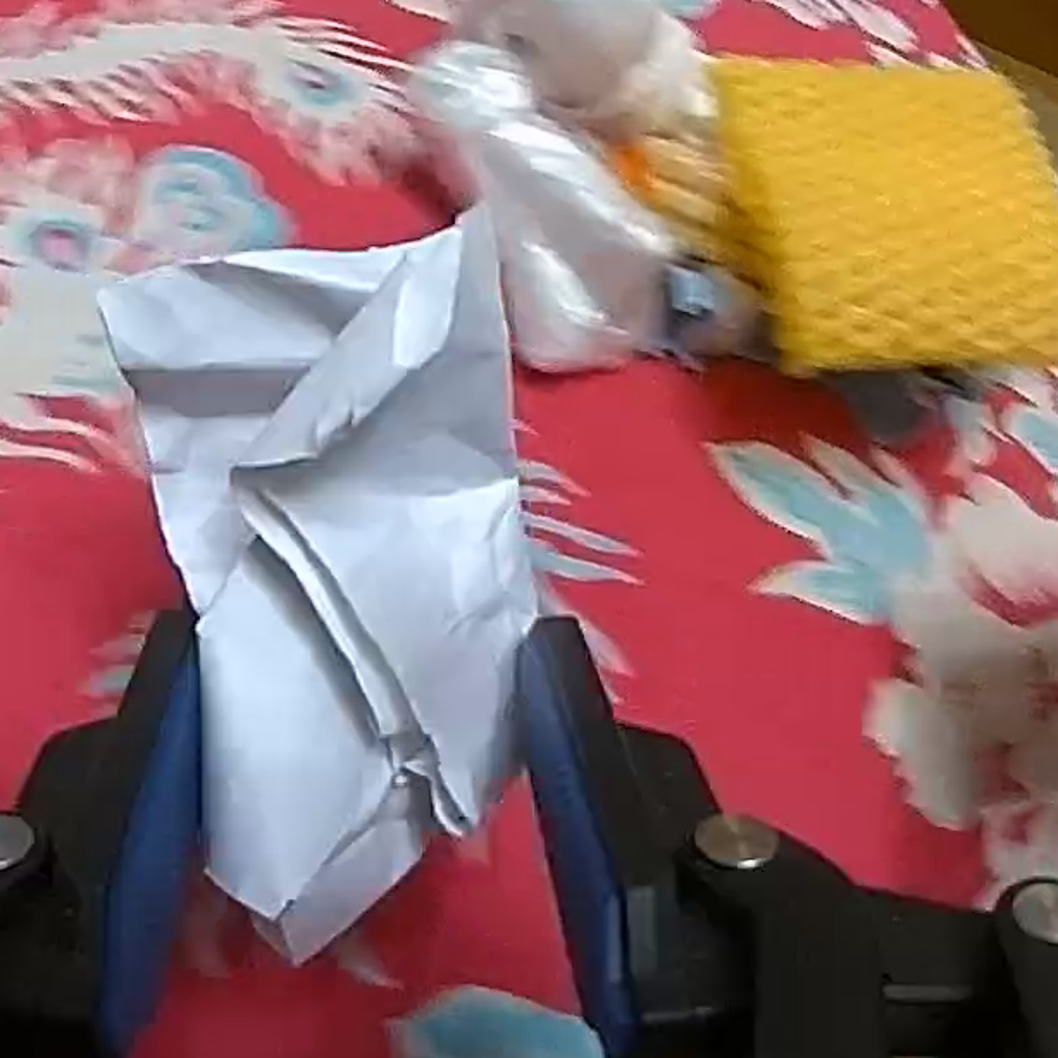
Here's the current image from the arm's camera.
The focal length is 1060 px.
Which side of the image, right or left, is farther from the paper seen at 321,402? Right
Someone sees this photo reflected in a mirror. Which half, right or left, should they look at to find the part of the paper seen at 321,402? Right
